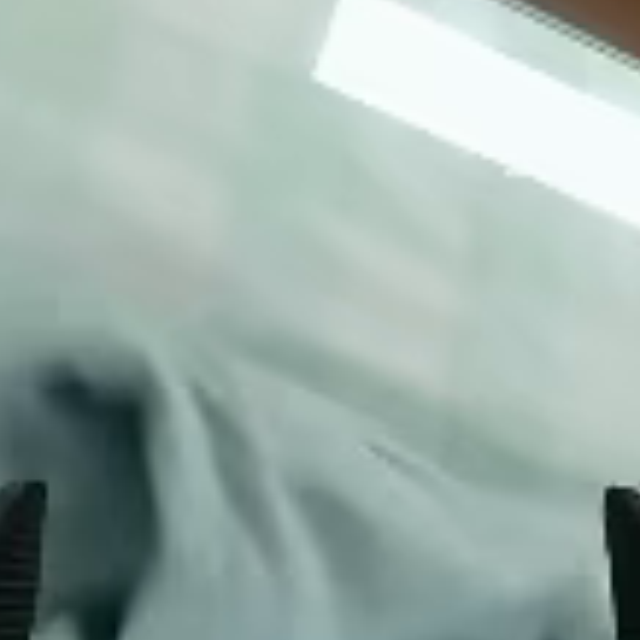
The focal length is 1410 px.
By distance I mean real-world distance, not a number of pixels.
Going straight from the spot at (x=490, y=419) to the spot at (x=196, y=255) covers 3.9 inches.
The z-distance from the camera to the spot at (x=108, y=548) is 13.3 inches.
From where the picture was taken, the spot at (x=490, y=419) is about 16.0 inches away.
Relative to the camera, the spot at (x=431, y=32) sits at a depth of 16.6 inches.
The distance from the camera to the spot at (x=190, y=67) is 14.9 inches.
